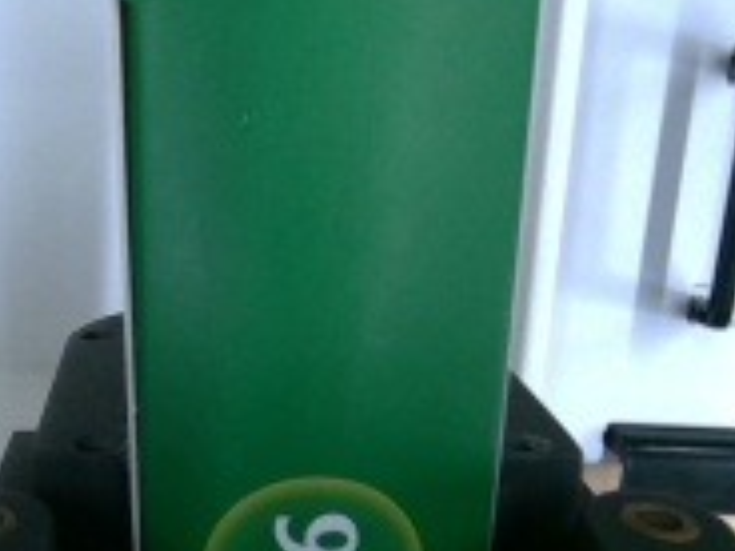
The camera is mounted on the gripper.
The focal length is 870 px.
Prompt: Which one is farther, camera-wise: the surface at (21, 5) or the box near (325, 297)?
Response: surface at (21, 5)

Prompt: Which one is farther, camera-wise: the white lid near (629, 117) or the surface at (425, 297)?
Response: white lid near (629, 117)

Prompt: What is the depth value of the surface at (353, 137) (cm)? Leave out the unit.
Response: 6.4

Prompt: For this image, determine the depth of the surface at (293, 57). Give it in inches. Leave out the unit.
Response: 2.4

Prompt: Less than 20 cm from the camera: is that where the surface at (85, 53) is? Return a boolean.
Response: false

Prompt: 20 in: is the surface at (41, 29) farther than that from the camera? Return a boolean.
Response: false

